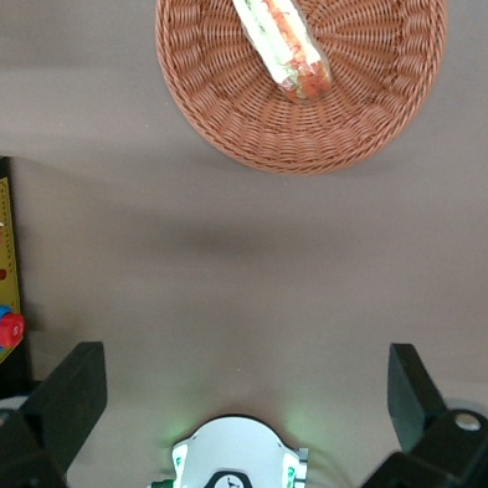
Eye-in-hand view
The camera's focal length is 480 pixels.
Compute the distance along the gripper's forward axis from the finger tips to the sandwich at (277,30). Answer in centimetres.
Along where the gripper points, the separation between its tips and the sandwich at (277,30) is 30.9cm.
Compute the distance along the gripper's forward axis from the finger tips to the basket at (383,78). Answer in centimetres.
Along where the gripper points, the separation between its tips and the basket at (383,78) is 40.2cm.
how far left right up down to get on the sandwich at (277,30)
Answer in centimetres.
Aiming the tool tip at the sandwich at (277,30) without moving forward requires 0.6cm right and 15.6cm up.
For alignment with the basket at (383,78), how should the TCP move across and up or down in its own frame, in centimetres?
The sideways and vertical offset from the gripper's axis to the basket at (383,78) is 12.3cm right and 12.0cm up.
